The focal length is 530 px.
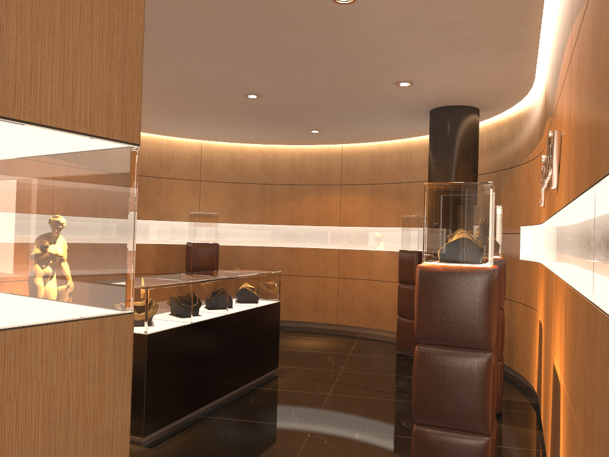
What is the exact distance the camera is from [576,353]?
2173mm

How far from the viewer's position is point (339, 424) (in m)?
4.65

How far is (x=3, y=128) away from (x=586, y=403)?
196 cm

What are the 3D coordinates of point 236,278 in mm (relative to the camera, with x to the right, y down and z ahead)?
(-692, 509, 5409)

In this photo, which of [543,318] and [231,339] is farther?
[231,339]

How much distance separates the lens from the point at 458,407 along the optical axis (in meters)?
3.09

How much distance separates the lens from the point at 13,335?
3.36 ft

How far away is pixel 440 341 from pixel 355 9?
241 cm

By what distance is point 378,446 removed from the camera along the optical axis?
13.7 feet

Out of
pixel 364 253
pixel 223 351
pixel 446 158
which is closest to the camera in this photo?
pixel 223 351

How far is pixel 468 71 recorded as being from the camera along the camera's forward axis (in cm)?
517

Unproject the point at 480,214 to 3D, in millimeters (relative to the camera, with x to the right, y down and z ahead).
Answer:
(1039, -83, 3119)

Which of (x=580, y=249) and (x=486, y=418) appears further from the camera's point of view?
(x=486, y=418)

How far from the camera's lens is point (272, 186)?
9724 mm

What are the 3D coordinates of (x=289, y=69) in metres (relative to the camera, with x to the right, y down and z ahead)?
(-0.15, -1.59, 5.28)

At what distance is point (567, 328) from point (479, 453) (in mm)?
971

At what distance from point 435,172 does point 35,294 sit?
236 inches

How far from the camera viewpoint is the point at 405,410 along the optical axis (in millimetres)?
5098

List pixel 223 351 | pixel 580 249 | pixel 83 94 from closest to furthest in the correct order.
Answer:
pixel 83 94, pixel 580 249, pixel 223 351

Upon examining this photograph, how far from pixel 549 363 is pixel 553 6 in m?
2.57

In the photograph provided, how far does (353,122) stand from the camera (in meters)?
7.57

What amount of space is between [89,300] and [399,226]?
792 cm

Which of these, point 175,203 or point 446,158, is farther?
point 175,203
